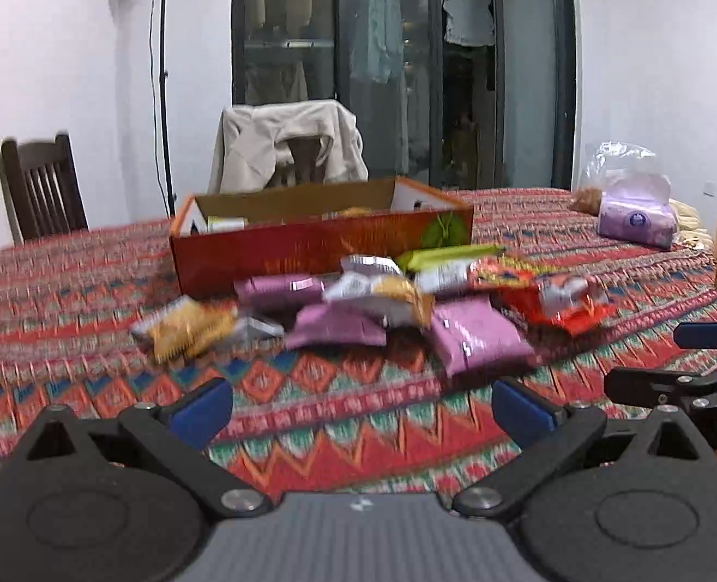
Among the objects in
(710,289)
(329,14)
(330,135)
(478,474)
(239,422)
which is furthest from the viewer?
(329,14)

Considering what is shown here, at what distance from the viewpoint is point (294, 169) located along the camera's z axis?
4.513ft

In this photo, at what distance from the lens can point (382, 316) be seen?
0.29 m

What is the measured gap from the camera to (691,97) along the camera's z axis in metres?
1.71

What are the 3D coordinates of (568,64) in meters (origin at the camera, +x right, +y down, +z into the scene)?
(1.476, -1.587, 2.270)

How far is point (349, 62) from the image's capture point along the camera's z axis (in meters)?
1.96

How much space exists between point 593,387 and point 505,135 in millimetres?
2532

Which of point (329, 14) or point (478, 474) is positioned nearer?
point (478, 474)

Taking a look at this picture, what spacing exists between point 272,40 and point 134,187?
105.8 centimetres

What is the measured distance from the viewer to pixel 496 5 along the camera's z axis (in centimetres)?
203.2

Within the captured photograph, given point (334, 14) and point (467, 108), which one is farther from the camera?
point (467, 108)

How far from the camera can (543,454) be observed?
7.4 centimetres

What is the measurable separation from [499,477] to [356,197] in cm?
57.7

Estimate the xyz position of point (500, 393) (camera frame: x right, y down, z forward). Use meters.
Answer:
(0.050, 0.036, 0.134)

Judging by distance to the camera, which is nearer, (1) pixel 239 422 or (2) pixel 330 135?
(1) pixel 239 422

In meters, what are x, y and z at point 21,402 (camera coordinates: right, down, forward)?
(-0.249, 0.084, 0.216)

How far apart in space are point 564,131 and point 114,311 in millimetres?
2923

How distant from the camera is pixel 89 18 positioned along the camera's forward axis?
3.418 ft

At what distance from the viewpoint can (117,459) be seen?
76 millimetres

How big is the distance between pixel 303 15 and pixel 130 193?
1319mm

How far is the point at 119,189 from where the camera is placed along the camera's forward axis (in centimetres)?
162.2

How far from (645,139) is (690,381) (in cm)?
289.1

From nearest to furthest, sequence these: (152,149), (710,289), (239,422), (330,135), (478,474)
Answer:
(478,474) → (239,422) → (710,289) → (330,135) → (152,149)
